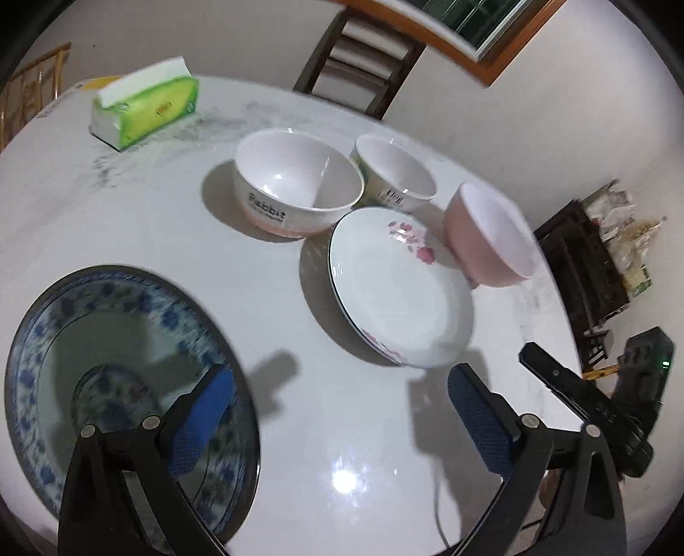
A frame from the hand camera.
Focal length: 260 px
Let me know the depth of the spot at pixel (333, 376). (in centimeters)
Estimated at 19.3 cm.
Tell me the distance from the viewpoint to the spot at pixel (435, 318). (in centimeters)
Estimated at 27.0 cm.
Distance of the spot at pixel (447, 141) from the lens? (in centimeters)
108.3 cm, roughly.
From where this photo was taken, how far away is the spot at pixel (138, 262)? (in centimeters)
16.3 cm, roughly.
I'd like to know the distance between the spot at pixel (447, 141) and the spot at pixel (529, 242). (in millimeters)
781 mm
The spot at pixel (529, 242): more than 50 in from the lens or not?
no
